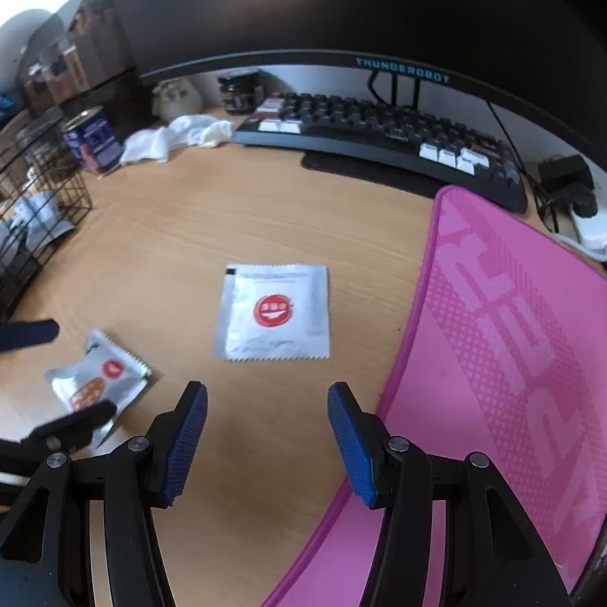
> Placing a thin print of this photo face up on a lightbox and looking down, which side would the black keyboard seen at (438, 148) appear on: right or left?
Right
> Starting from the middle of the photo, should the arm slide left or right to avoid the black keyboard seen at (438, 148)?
Left
